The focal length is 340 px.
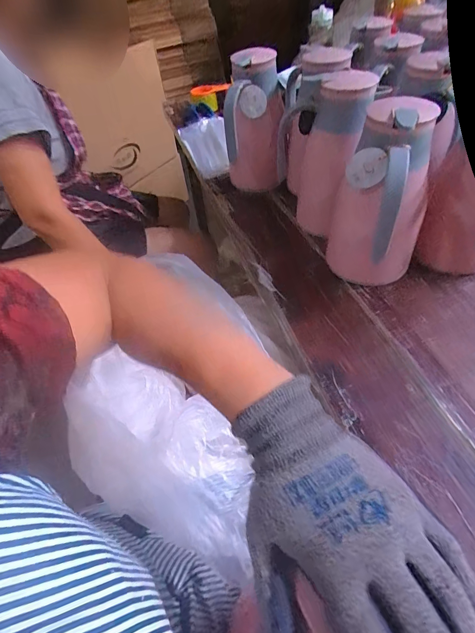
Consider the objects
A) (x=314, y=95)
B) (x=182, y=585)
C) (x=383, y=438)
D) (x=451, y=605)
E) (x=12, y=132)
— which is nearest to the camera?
(x=451, y=605)

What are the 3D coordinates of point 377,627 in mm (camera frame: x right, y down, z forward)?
(63, 141, 156)

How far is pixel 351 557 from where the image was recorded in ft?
0.56

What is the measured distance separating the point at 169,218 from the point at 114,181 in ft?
0.82

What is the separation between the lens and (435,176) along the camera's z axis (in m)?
0.54

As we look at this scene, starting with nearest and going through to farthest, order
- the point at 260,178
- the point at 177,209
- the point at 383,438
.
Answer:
the point at 383,438
the point at 260,178
the point at 177,209

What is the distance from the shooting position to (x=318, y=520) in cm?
18.4

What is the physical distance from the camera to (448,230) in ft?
1.85

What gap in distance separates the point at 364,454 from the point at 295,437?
0.143 ft

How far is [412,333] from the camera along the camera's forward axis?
0.51 m

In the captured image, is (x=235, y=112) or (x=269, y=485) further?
(x=235, y=112)

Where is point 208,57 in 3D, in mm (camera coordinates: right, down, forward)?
(-192, -1696, 2261)

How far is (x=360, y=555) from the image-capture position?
6.72 inches

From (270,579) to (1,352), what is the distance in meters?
0.20

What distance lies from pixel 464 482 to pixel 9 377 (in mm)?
446

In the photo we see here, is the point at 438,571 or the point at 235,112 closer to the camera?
the point at 438,571

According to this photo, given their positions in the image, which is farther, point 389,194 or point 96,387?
point 96,387

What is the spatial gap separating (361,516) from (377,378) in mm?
317

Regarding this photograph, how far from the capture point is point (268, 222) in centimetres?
81.2

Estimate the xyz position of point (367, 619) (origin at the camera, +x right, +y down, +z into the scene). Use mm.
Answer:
(60, 139, 158)

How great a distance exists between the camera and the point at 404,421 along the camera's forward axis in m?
0.43

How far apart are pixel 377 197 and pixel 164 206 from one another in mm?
892

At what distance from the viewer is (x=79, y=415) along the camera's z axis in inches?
20.16
